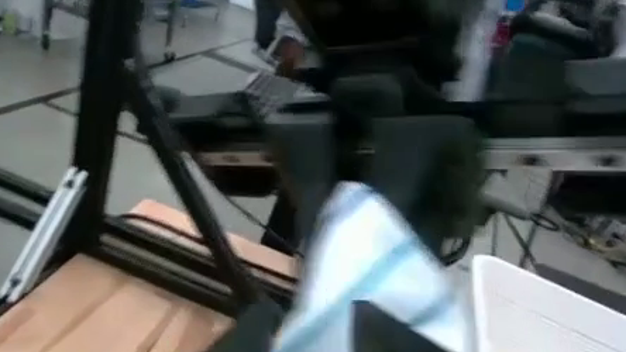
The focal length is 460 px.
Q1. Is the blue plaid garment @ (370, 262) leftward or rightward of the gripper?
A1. Right

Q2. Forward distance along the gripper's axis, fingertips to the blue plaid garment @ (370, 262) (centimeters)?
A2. 2.2 cm

